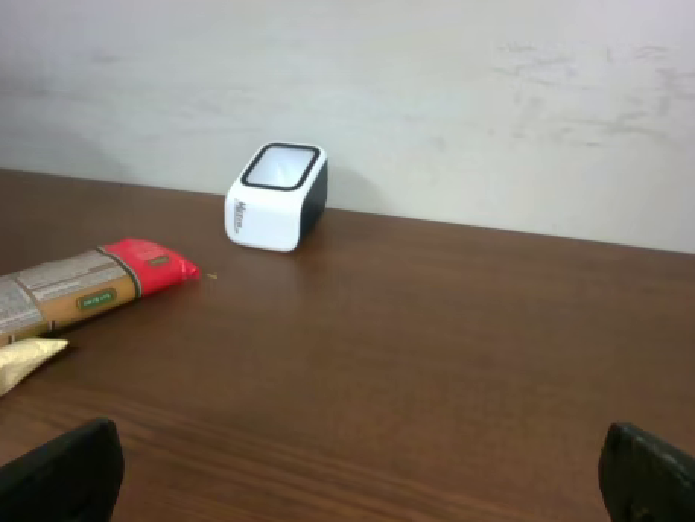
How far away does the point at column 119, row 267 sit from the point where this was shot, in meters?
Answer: Estimated at 0.432 meters.
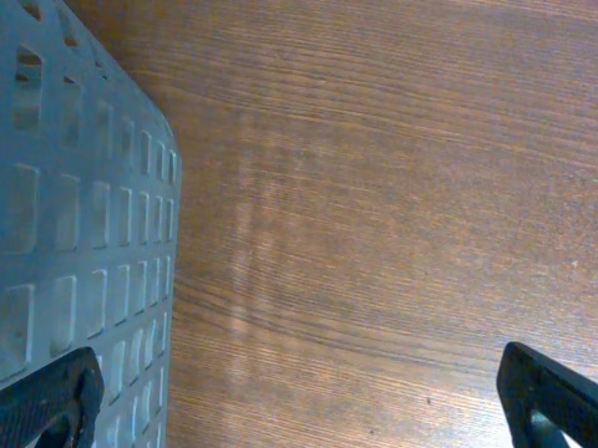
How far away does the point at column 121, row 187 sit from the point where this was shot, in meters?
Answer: Estimated at 0.195 meters.
